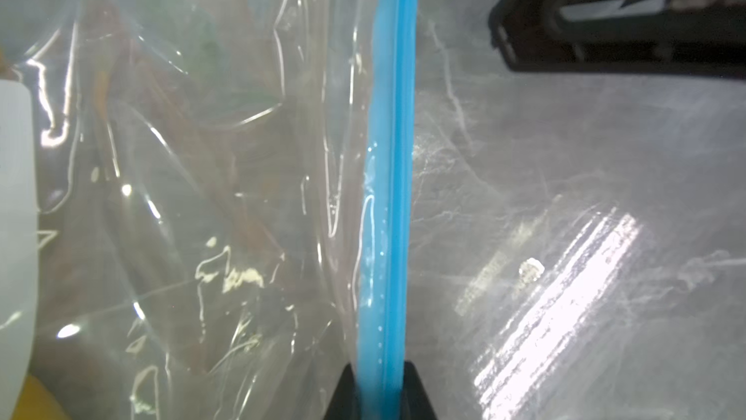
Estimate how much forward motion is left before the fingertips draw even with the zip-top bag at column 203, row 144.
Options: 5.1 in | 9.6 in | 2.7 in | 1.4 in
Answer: 2.7 in
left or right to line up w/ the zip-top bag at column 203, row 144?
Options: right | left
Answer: left
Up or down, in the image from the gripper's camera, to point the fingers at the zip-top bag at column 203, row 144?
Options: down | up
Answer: up
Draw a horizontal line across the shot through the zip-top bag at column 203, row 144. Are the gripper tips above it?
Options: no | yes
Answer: no
